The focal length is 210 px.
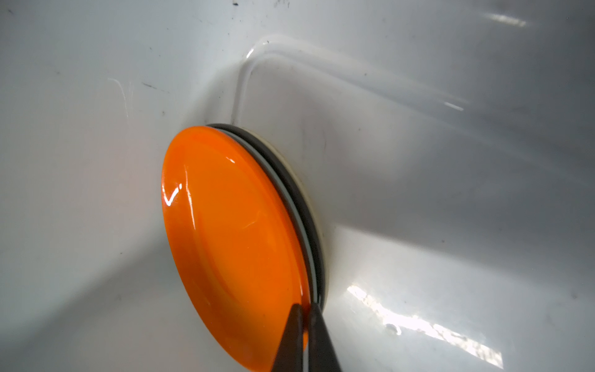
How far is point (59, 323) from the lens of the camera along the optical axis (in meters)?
0.15

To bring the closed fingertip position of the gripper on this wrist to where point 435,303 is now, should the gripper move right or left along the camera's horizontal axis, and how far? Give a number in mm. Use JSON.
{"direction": "right", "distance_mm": 63}

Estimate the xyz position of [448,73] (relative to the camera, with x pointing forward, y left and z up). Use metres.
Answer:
(0.078, -0.054, 0.043)

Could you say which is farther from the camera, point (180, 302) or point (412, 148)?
point (180, 302)

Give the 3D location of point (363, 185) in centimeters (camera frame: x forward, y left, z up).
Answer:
(10.6, -3.1, 0.4)

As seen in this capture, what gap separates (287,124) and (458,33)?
0.268ft

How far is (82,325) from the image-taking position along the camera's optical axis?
6.26 inches

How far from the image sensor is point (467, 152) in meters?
0.08

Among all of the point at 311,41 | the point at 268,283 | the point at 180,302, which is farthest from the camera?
the point at 180,302

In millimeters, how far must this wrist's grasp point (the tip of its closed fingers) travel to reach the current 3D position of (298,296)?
10

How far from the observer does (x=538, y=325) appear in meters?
0.08

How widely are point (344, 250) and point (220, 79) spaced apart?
0.414 ft

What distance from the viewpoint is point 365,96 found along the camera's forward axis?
0.10 meters

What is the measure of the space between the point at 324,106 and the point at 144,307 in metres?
0.21

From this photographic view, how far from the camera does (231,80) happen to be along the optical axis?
0.14m

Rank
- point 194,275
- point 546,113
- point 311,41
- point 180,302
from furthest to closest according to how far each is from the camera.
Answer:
point 180,302 > point 194,275 > point 311,41 > point 546,113

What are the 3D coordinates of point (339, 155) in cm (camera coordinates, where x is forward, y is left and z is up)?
(10.9, -1.9, 1.9)

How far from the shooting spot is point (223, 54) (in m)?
0.13

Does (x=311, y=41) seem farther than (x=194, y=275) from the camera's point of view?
No

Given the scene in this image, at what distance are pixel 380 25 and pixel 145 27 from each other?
11.6 centimetres

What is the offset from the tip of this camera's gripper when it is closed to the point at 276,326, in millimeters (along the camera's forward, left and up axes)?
(34, 15, -25)

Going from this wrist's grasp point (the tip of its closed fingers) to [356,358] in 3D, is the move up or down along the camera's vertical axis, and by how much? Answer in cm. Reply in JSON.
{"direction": "down", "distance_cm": 4.7}

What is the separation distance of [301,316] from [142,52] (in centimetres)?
14.9

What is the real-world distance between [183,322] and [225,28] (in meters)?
0.22

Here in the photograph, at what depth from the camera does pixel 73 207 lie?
0.437ft

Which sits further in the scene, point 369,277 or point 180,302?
point 180,302

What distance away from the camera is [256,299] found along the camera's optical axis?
5.35 inches
